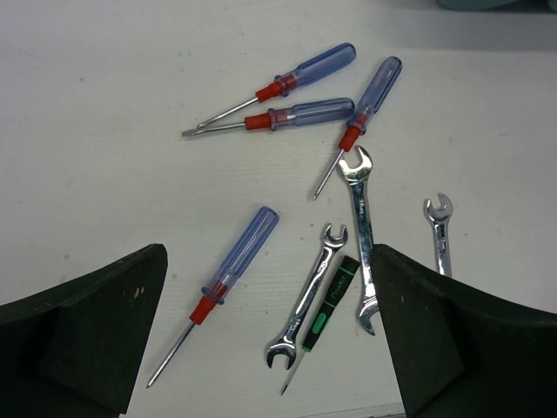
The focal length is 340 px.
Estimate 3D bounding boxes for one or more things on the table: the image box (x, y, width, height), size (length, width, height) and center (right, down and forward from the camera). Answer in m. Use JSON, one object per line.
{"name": "blue screwdriver", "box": [147, 206, 132, 182], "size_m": [0.185, 0.021, 0.020], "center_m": [-0.058, 0.078, 0.300]}
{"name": "blue screwdriver", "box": [197, 43, 159, 86], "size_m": [0.159, 0.019, 0.017], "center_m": [0.000, -0.109, 0.310]}
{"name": "blue screwdriver", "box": [313, 57, 89, 143], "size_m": [0.154, 0.019, 0.016], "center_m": [0.073, -0.077, 0.321]}

